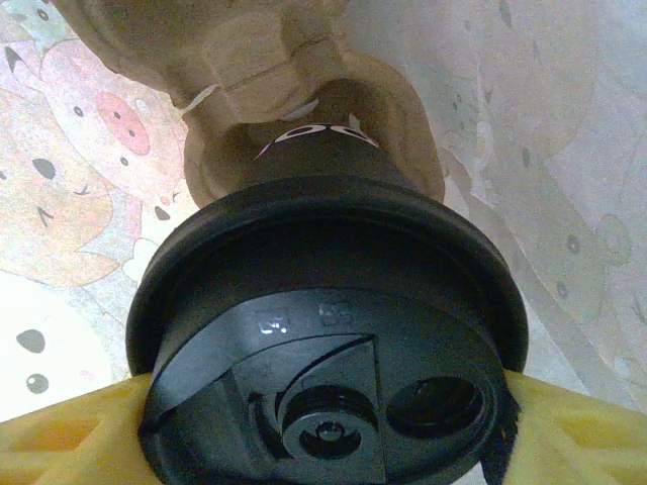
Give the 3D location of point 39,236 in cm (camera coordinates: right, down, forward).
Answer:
(-7.7, -0.2, 10.8)

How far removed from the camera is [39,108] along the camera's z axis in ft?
0.40

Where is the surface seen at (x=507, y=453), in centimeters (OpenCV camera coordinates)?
(3.6, 4.0, 7.5)

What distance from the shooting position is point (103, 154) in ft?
0.46

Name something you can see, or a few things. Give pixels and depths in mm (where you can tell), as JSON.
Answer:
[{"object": "takeout coffee", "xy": [326, 345], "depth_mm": 64}, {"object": "brown pulp carrier", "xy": [254, 61]}]

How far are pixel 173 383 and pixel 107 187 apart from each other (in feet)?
0.31

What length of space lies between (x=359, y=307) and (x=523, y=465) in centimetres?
4.2

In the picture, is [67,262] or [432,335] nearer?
[432,335]

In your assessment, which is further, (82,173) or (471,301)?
(82,173)

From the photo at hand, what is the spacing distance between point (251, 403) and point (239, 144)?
0.368ft

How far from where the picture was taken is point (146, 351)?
0.09m

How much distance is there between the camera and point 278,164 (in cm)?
10.6

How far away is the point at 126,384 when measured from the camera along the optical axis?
3.26 inches

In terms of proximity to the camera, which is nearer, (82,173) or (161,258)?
(161,258)

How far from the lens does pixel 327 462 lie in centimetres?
7.5

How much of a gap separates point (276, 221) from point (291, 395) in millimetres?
30

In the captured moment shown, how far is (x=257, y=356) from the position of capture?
0.213 feet

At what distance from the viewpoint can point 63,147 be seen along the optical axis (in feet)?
0.41
